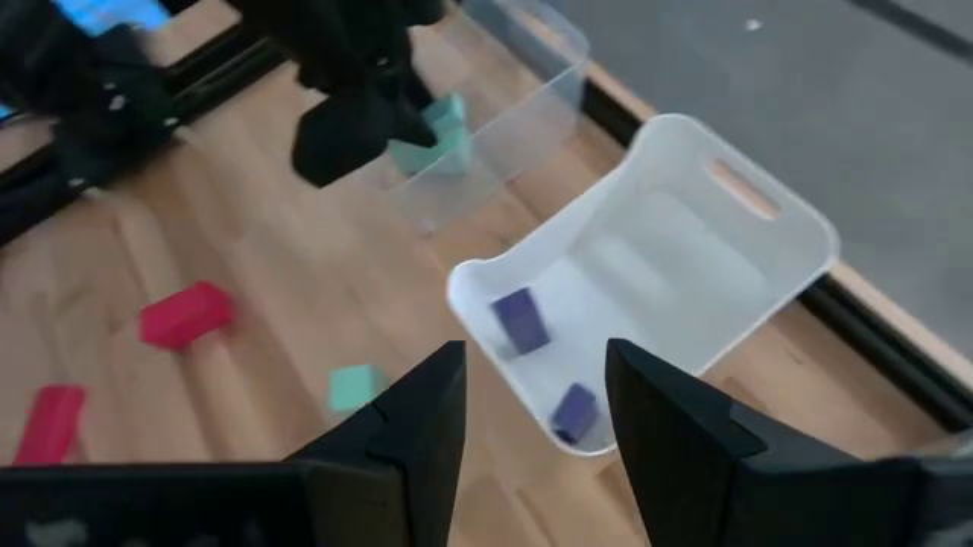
**Question:** To pick up the red block at x=193, y=312, how wide is it across? In cm, please. Tell me briefly.
**Answer:** 4.0 cm, roughly.

**Question:** the purple block at x=514, y=309 vs the red block at x=193, y=312, which is further away
Answer in a sentence.
**Answer:** The red block is further away.

